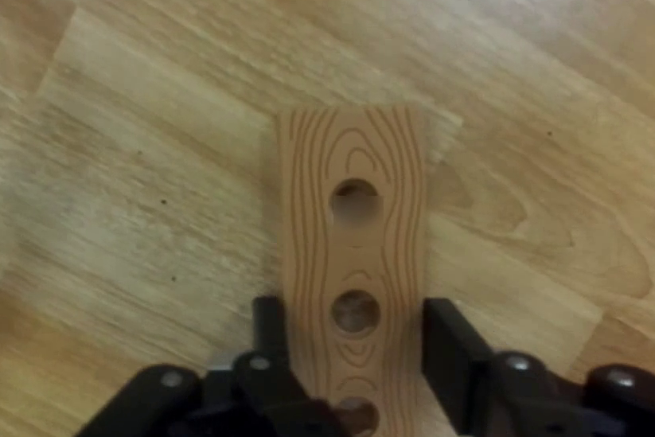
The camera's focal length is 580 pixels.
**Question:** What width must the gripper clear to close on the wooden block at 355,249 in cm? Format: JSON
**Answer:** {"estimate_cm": 3.9}

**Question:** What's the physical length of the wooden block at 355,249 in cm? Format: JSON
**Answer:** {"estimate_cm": 7.9}

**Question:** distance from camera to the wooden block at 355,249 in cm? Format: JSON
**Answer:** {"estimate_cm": 15.8}

